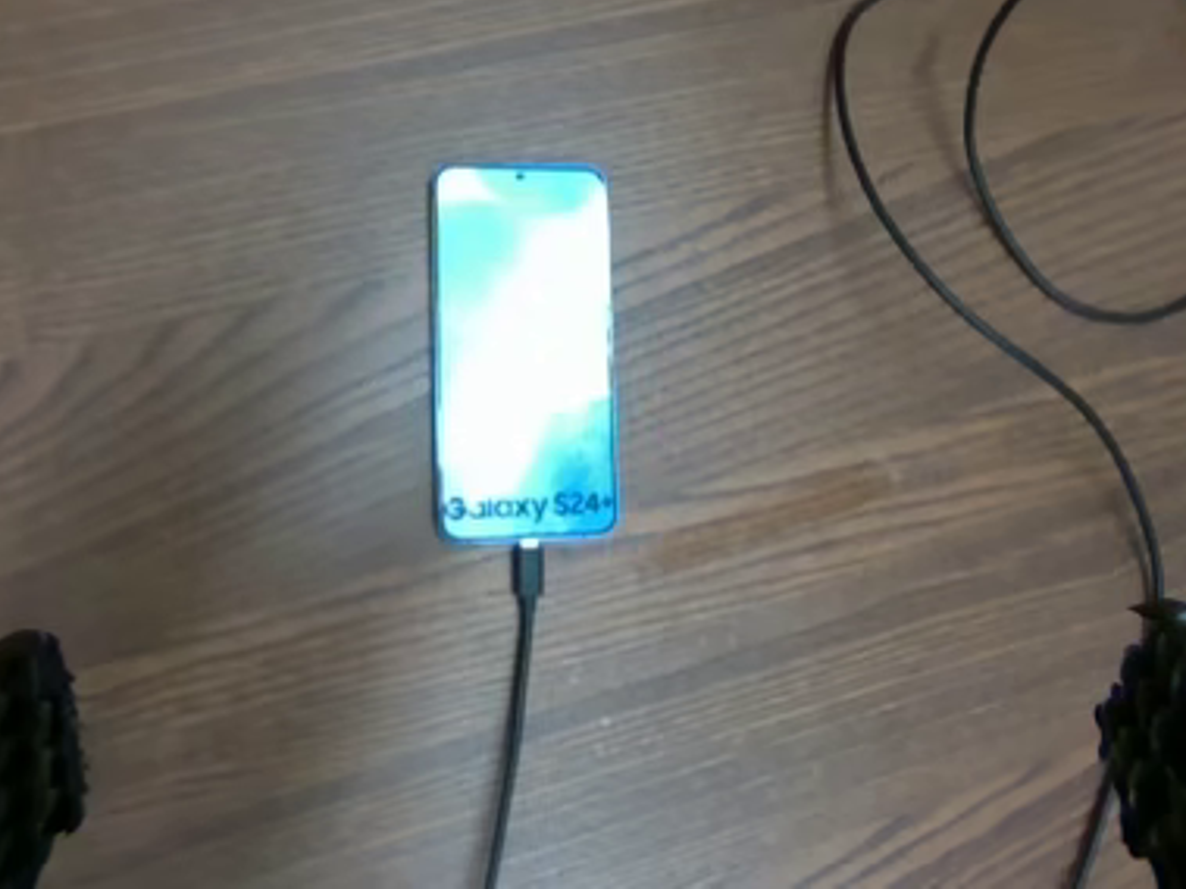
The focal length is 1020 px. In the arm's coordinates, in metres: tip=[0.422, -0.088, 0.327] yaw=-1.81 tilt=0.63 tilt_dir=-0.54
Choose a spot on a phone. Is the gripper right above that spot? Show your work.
Phone: at (524, 402)
Going straight down, the gripper lands at: (388, 516)
Offset right in the image: about 0.054 m
Offset up in the image: about 0.048 m
Image right, in the arm's axes = (cos(yaw), sin(yaw)) = (cos(-1.81), sin(-1.81)) = (-0.237, -0.972)
Image up, in the arm's axes = (-sin(yaw), cos(yaw)) = (0.972, -0.237)
Move = offset right * image right + offset up * image up = 0.054 * (-0.237, -0.972) + 0.048 * (0.972, -0.237) = (0.034, -0.064) m
New position = tip + move = (0.422, -0.088) + (0.034, -0.064) = (0.456, -0.152) m
Length of the move = sqrt(0.034^2 + (-0.064)^2) = 0.072 m
Lined up (within 0.02 m)? 0.072 >= 0.02, so no
